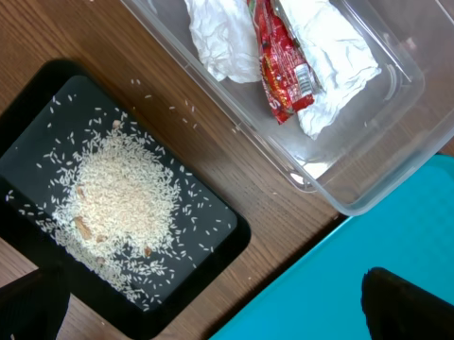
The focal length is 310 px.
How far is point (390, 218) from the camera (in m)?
0.376
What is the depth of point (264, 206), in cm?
36.7
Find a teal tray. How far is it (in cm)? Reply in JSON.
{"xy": [438, 235], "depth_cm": 38.3}
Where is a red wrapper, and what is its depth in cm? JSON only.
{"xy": [288, 80], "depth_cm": 31.7}
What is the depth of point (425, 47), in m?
0.308
